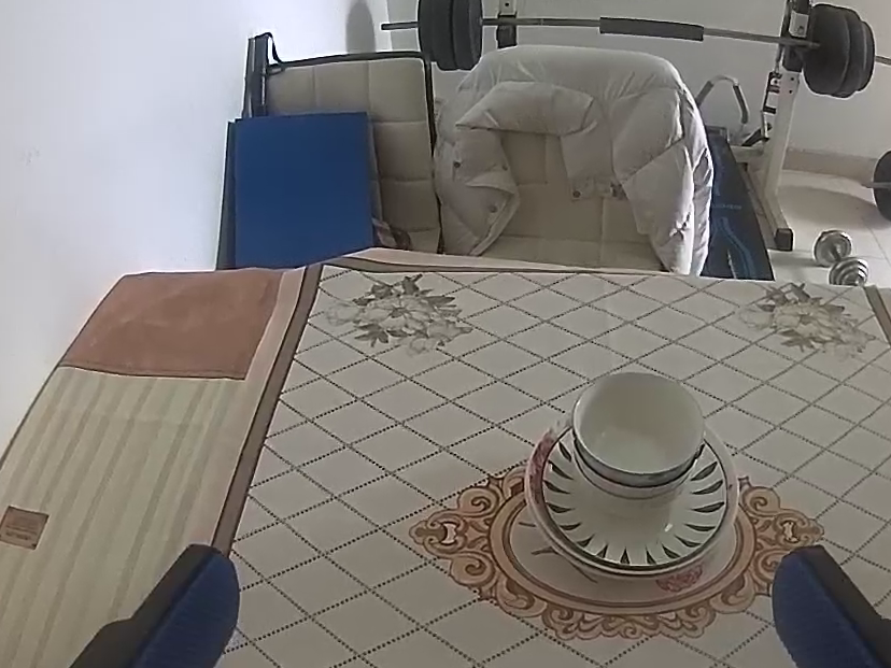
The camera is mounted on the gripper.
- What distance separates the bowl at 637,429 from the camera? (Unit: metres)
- Roughly 0.577 metres.
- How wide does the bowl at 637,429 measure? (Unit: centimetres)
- 11.5 centimetres wide.
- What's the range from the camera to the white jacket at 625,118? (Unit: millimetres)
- About 1261 millimetres from the camera.
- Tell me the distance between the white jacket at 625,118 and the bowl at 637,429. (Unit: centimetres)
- Approximately 88.6 centimetres.
